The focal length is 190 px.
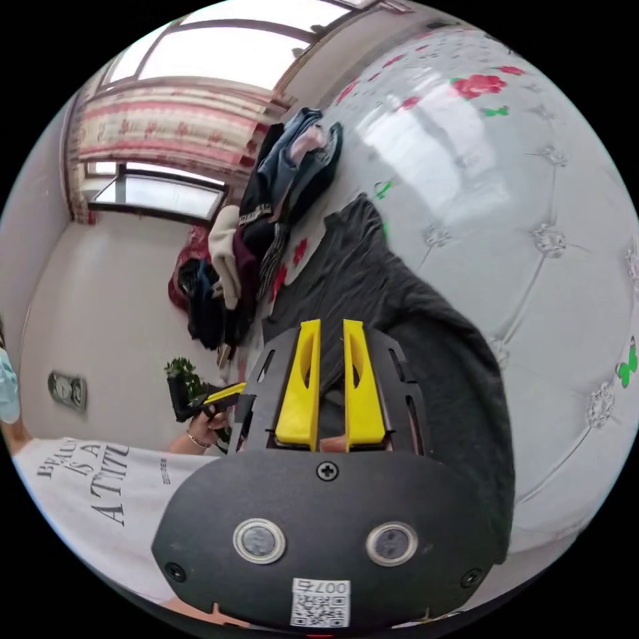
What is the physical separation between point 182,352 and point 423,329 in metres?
1.708

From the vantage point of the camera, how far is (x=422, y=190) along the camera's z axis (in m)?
0.186

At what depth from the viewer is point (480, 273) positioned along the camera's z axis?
0.408ft

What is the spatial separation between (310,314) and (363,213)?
0.663 ft

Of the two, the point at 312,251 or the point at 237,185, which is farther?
the point at 237,185

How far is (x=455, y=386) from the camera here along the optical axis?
12.5cm

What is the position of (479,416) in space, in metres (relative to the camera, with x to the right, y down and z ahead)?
(0.123, 0.074, 0.100)

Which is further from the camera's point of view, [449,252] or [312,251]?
[312,251]

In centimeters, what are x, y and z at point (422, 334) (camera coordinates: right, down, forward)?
(9.9, 1.4, 16.2)

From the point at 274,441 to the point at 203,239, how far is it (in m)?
1.732

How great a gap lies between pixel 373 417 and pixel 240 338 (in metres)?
0.948

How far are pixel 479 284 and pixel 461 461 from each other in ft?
0.486

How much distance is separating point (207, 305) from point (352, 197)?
2.139 ft

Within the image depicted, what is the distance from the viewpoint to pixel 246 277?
61.1 centimetres

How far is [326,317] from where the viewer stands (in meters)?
0.309

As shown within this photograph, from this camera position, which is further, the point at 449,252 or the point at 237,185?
the point at 237,185

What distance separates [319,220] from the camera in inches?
17.06

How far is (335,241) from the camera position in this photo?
1.086 feet

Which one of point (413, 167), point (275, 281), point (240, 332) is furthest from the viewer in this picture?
point (240, 332)

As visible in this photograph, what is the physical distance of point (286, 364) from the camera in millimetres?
87

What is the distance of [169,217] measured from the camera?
3.728 ft

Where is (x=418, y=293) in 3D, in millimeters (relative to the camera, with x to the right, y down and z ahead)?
(101, -27, 173)

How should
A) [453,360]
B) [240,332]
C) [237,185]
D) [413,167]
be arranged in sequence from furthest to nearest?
[237,185] > [240,332] > [413,167] > [453,360]
